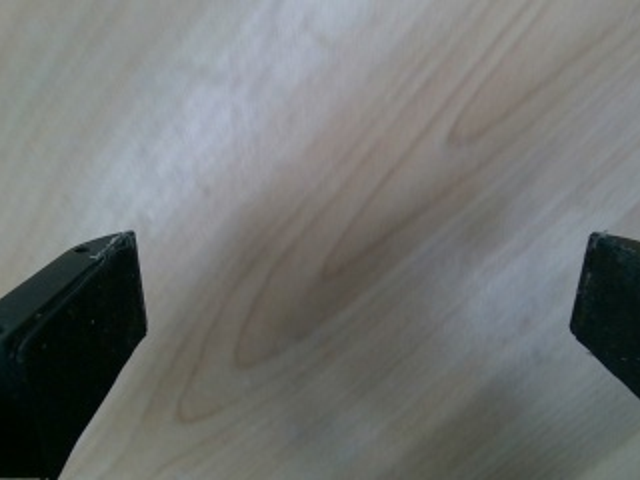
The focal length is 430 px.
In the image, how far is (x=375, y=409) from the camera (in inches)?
5.26

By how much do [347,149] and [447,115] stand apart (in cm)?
2.7

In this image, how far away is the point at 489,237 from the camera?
120 mm

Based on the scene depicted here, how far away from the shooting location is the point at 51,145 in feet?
0.400

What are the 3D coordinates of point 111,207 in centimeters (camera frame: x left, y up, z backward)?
(6.1, 1.0, -12.5)

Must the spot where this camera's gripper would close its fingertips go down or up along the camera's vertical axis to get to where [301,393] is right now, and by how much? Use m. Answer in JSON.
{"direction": "down", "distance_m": 0.041}

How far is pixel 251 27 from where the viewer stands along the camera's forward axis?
112mm

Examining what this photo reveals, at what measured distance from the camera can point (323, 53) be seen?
11.3cm

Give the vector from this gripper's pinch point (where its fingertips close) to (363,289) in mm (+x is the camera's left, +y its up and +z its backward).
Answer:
(-4, -8, -13)

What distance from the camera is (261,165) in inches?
4.71

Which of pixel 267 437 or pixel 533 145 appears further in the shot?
pixel 267 437

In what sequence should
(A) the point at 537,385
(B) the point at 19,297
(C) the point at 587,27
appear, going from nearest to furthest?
(B) the point at 19,297 < (C) the point at 587,27 < (A) the point at 537,385

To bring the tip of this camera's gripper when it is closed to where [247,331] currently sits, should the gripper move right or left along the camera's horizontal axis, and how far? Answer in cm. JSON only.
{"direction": "left", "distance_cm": 3.0}

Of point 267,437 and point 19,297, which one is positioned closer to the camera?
point 19,297

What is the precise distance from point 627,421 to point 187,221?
0.144 m

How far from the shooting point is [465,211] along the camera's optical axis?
11.9 centimetres

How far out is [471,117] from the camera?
114mm

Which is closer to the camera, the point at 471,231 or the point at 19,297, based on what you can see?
the point at 19,297

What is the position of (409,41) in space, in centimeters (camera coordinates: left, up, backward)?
(-2.3, 5.1, -11.1)

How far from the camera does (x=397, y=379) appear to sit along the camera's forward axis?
5.16 inches

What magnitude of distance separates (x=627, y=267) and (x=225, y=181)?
94 millimetres

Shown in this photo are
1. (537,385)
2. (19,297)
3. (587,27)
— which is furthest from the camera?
(537,385)

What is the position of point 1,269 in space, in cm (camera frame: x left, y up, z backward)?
(9.9, -0.9, -13.1)

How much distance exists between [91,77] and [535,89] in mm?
119

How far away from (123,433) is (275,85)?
120 millimetres

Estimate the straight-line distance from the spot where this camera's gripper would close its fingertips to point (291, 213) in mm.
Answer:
23

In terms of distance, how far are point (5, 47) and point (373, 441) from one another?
6.21 inches
